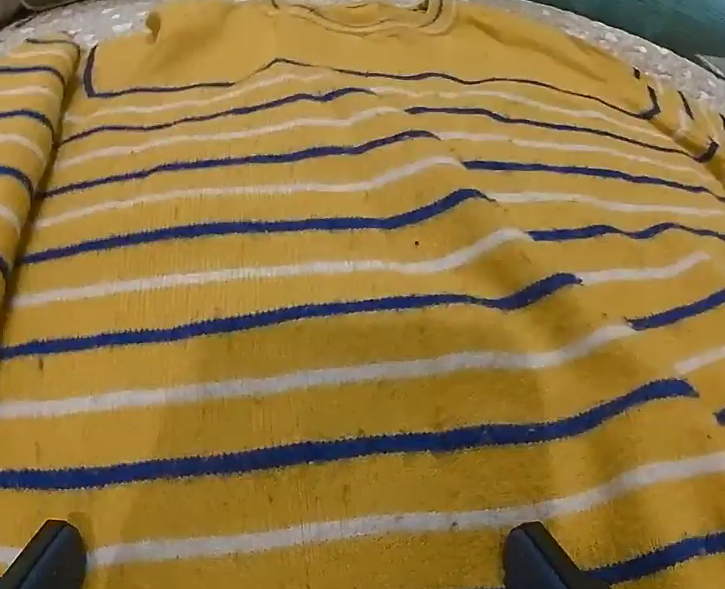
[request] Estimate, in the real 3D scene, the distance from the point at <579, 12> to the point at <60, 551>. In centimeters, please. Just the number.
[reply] 53.8
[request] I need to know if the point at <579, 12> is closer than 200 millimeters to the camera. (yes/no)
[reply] No
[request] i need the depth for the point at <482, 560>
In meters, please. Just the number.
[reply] 0.097
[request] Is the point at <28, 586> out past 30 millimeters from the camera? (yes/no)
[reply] Yes
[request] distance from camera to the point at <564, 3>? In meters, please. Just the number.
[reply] 0.394
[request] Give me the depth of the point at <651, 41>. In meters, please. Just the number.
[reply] 0.398
